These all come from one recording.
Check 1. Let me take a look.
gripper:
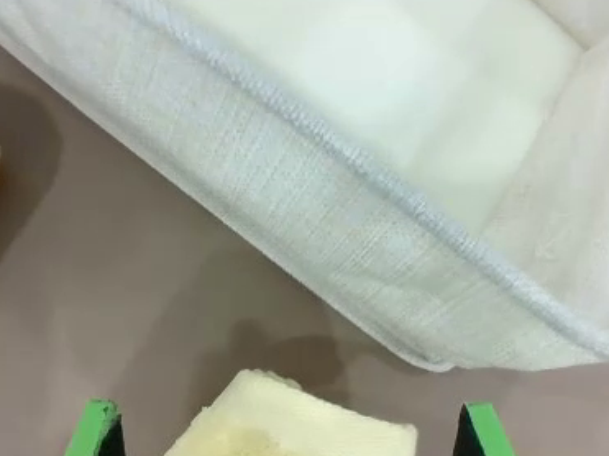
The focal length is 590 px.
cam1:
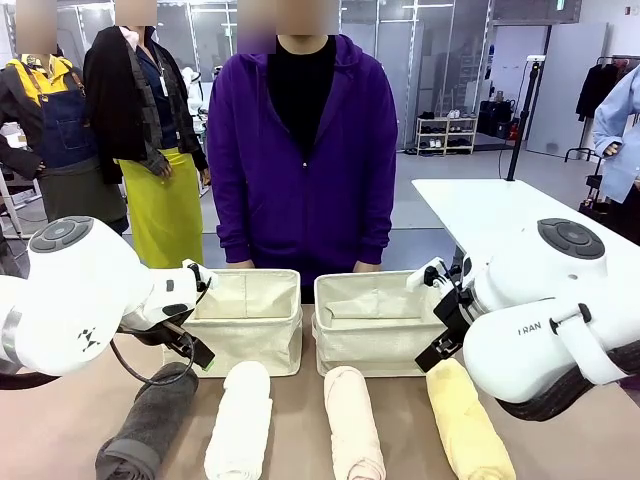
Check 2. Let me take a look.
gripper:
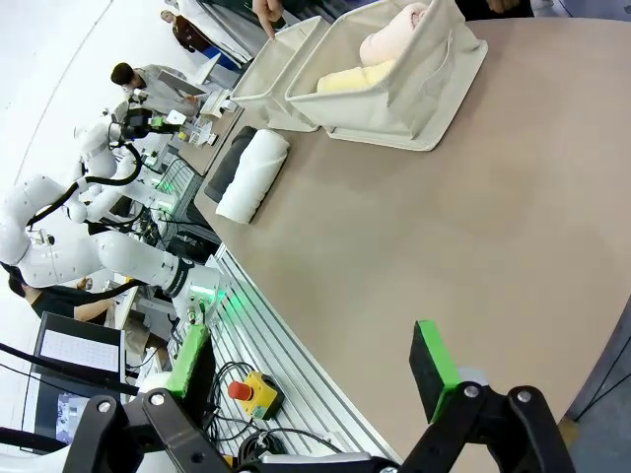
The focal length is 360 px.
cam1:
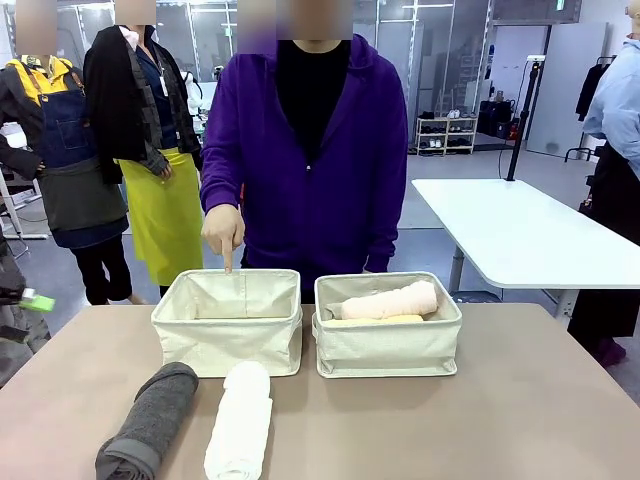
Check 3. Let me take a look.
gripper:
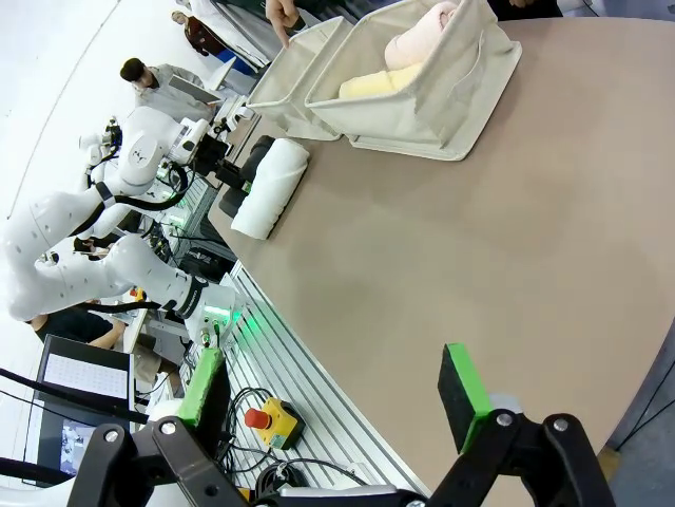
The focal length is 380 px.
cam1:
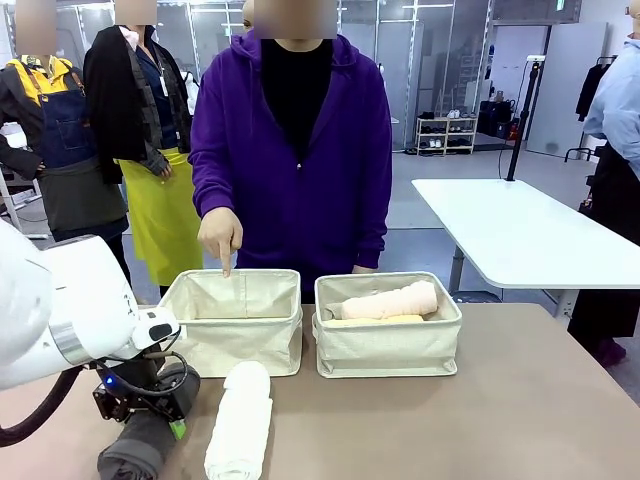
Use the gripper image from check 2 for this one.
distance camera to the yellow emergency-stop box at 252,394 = 67.9 centimetres.
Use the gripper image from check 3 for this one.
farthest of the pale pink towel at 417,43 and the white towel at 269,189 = The white towel.
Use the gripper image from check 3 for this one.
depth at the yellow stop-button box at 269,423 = 67.8 centimetres.
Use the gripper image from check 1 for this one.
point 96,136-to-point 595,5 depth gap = 3.6 centimetres.
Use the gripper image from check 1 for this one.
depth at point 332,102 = 26.2 centimetres.
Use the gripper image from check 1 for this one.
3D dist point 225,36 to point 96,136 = 7.3 centimetres.
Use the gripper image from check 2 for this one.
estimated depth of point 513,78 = 38.9 centimetres.
